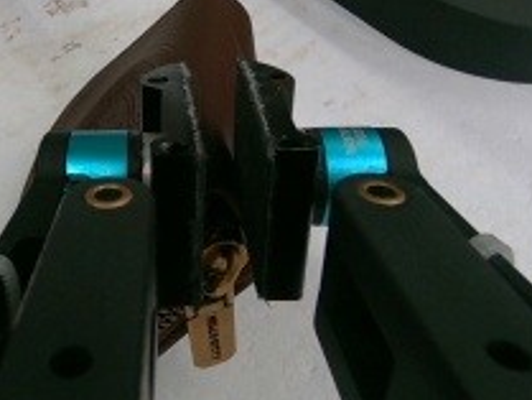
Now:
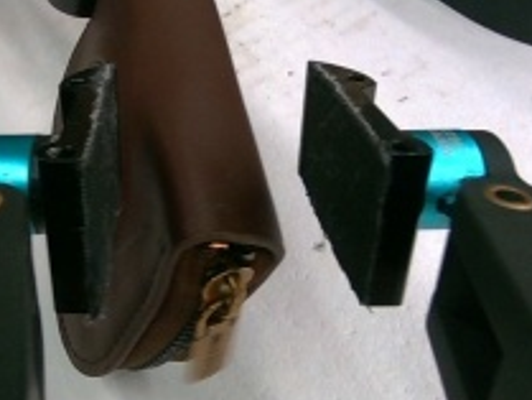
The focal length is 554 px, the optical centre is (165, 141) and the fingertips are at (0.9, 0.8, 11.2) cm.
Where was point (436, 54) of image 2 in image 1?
[373, 82]
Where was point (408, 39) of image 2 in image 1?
[346, 67]
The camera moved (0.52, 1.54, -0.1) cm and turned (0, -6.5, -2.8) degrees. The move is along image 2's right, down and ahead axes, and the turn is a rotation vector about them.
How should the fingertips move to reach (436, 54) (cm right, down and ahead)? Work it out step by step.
Same point in image 1: (373, 82)
Lens distortion: small
Corrected for the turn = (373, 82) rotated by (0, 6.5, 2.8) degrees = (451, 91)
Disparity in y = 91 - 54 = 37 px
Pixels from centre = 91 - 141 = -50 px
Depth = (focal length × move down - pixels from centre × move ahead) / disparity = (554 × 1.54 - (-50) × (-0.1)) / 37 = (853.16 - 5) / 37 = 848.16 / 37 = 22.9 cm
Right of the camera = (x - centre x) × depth / focal length = (436 - 165) × 22.9 / 554 = 11.2 cm
Down from the camera = (y - centre y) × depth / focal length = (54 - 141) × 22.9 / 554 = -3.6 cm
From the fingertips = (right, down, depth) - fingertips = (11.2, -3.6, 22.9) - (0.9, 0.8, 11.2) = (10.3, -4.4, 11.7) cm
Would closing now pinch that exact spot? no
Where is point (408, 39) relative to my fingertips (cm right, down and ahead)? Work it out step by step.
Same point in image 1: (346, 67)
Lens distortion: small
Corrected for the turn = (346, 67) rotated by (0, 6.5, 2.8) degrees = (422, 75)
Disparity in y = 75 - 39 = 36 px
Pixels from centre = 75 - 141 = -66 px
Depth = (focal length × move down - pixels from centre × move ahead) / disparity = (554 × 1.54 - (-66) × (-0.1)) / 36 = (853.16 - 6.6) / 36 = 846.56 / 36 = 23.5 cm
Right of the camera = (x - centre x) × depth / focal length = (408 - 165) × 23.5 / 554 = 10.3 cm
Down from the camera = (y - centre y) × depth / focal length = (39 - 141) × 23.5 / 554 = -4.3 cm
From the fingertips = (right, down, depth) - fingertips = (10.3, -4.3, 23.5) - (0.9, 0.8, 11.2) = (9.4, -5.1, 12.3) cm
Would closing now pinch that exact spot? no
